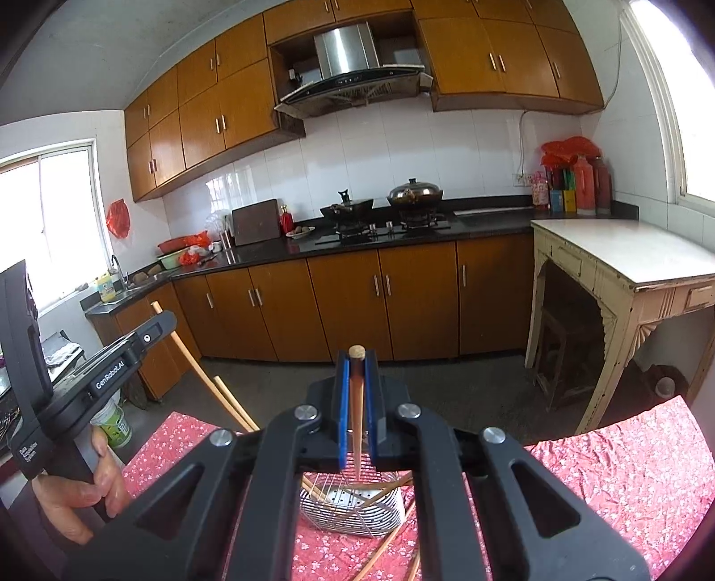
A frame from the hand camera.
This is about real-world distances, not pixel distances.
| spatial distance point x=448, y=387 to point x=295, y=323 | 0.9 metres. |
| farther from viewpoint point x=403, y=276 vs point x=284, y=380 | Point x=284, y=380. |
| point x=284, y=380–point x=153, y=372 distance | 0.9 metres. |
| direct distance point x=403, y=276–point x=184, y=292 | 1.5 metres. |
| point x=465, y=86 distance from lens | 1.0 metres. |
